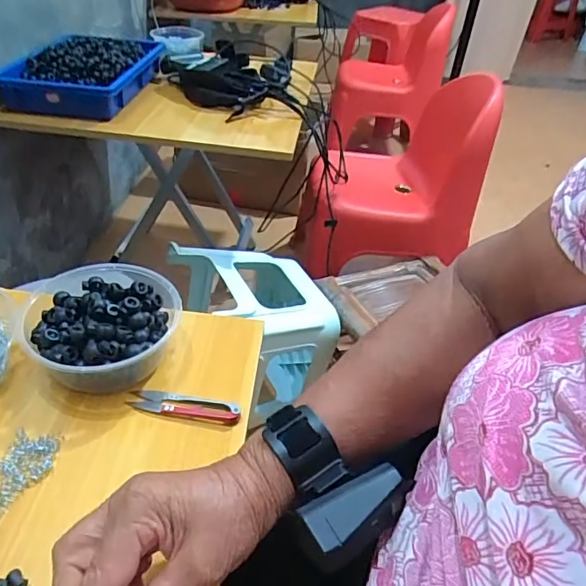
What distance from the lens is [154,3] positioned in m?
1.591

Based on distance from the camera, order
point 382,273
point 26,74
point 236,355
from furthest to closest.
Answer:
point 382,273, point 26,74, point 236,355

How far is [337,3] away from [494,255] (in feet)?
7.406

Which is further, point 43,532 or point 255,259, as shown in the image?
point 255,259

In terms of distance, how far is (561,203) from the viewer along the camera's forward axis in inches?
10.91

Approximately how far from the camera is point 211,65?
1030 millimetres

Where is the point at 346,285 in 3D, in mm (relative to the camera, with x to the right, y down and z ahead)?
(109, -15, 1055)

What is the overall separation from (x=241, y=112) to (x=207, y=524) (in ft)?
2.894

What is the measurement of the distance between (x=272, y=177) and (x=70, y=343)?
135.1cm

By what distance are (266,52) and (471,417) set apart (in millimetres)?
1123

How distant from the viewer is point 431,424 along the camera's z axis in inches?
13.93

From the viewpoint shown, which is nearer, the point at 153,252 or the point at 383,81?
the point at 153,252

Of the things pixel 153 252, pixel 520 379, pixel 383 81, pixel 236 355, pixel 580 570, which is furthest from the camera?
pixel 383 81

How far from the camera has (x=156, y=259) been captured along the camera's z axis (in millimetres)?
1665

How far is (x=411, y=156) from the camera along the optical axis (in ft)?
4.355

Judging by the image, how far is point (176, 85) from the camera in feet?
3.545

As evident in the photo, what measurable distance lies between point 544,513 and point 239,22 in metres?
1.896

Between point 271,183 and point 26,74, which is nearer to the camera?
point 26,74

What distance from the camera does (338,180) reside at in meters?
1.145

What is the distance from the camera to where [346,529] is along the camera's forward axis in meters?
0.283

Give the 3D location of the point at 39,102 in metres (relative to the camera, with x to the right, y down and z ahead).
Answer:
(-0.463, -0.347, 0.882)

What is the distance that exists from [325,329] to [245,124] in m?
0.442

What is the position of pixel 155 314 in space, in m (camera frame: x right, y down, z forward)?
(-0.133, 0.021, 0.473)
